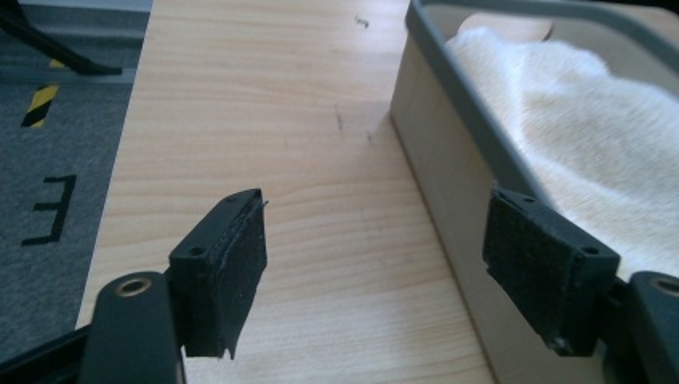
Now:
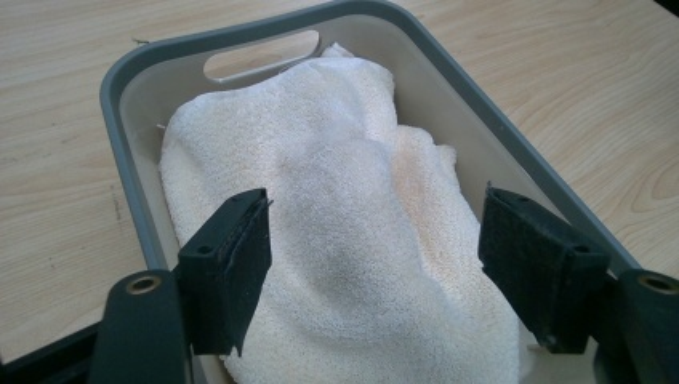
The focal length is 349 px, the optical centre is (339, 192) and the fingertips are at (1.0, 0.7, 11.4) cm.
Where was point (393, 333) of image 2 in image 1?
out of view
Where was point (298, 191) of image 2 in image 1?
[571, 112]
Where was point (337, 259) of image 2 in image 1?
[642, 155]
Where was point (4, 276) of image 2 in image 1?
[248, 138]
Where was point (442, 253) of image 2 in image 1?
out of view
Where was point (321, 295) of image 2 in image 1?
[612, 188]
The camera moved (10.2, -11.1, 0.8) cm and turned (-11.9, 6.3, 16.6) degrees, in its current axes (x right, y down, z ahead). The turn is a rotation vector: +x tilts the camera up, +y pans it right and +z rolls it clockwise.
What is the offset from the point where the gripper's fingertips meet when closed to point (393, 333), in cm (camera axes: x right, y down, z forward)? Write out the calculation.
Same point in image 1: out of view, so can't triangulate
Depth by eye ≈ 14.1 cm
Right of the camera = (x - centre x) × depth / focal length = (393 - 339) × 14.1 / 349 = 2.2 cm
Down from the camera = (y - centre y) × depth / focal length = (333 - 192) × 14.1 / 349 = 5.7 cm
Offset = (right, down, depth) - fingertips = (2.2, 5.7, 14.1) - (1.0, 0.7, 11.4) = (1.2, 5.0, 2.7) cm
Is that point where the fingertips would close? no
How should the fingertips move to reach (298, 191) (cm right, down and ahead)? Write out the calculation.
Same point in image 1: (571, 112)
Lens distortion: small
Corrected for the turn = (571, 112) rotated by (11.9, -6.3, -16.6) degrees = (494, -22)
Parallax in y = -22 - 191 = -213 px
Pixels from centre = -22 - 192 = -214 px
Depth = (focal length × move down - pixels from centre × move ahead) / parallax = (349 × (-11.1) - (-214) × 0.8) / (-213) = (-3873.9 - (-171.2)) / (-213) = -3702.7 / (-213) = 17.4 cm
Right of the camera = (x - centre x) × depth / focal length = (298 - 339) × 17.4 / 349 = -2.0 cm
Down from the camera = (y - centre y) × depth / focal length = (191 - 192) × 17.4 / 349 = 0.0 cm
Offset = (right, down, depth) - fingertips = (-2.0, 0.0, 17.4) - (1.0, 0.7, 11.4) = (-3.0, -0.7, 6.0) cm
Is that point where the fingertips would close? no
